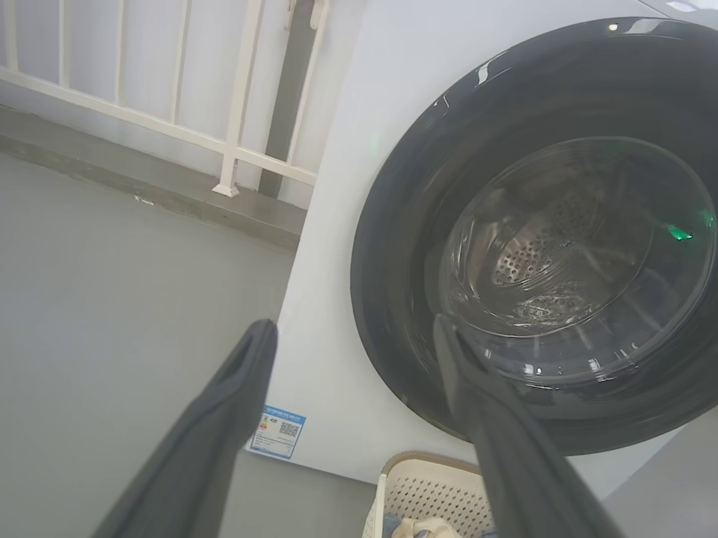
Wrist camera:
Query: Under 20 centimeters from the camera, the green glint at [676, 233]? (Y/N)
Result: N.
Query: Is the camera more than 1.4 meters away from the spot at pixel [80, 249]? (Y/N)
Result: N.
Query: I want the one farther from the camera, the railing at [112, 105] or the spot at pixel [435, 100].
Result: railing at [112, 105]
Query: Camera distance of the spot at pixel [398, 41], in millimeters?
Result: 322
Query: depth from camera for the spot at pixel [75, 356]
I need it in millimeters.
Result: 630
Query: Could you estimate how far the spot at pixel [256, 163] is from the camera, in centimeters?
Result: 116.3
